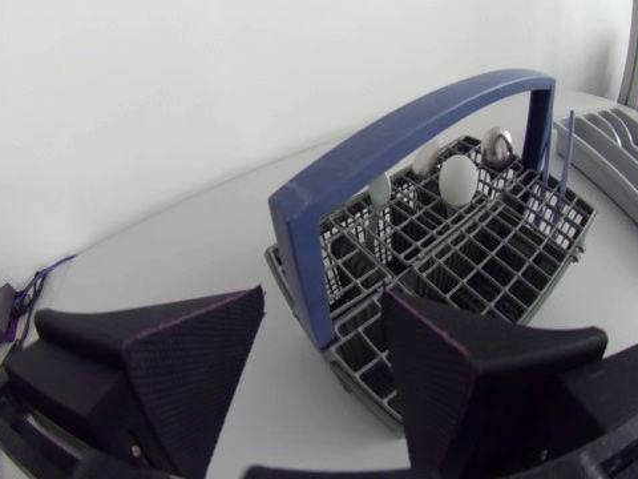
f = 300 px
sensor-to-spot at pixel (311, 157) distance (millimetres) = 489
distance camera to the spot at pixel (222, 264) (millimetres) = 369
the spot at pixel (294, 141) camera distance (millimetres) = 506
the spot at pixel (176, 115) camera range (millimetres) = 398
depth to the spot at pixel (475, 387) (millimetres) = 41
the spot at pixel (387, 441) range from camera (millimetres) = 202
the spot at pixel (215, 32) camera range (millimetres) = 336
